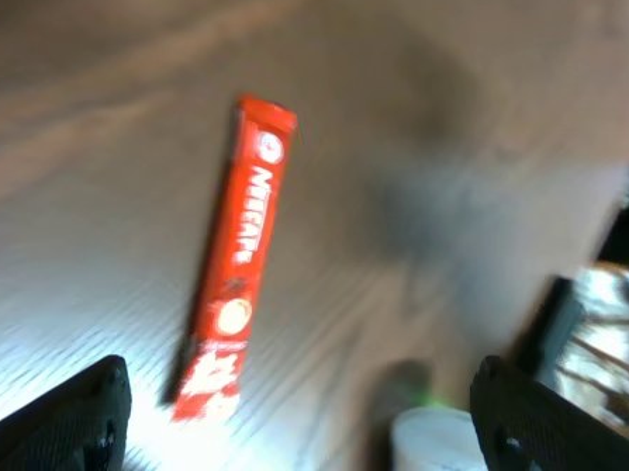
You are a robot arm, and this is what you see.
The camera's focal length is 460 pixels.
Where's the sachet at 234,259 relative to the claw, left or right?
left
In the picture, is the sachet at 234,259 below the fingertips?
no
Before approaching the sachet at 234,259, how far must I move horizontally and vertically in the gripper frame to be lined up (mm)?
left 30 mm; down 40 mm
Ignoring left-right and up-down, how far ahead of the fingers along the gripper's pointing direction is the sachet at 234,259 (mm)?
115 mm
